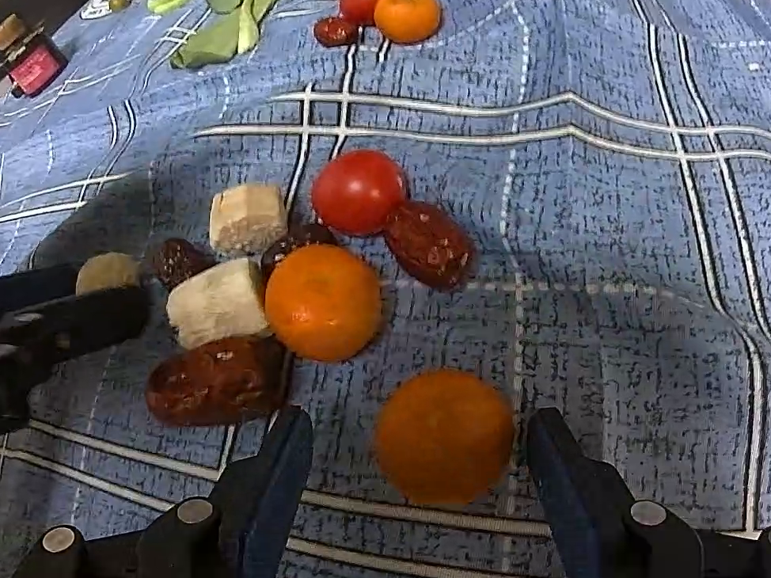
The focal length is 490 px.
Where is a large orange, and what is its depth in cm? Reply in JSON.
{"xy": [444, 431], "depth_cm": 10.6}
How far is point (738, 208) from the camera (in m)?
0.14
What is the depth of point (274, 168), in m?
0.20
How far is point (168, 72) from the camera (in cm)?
25.8
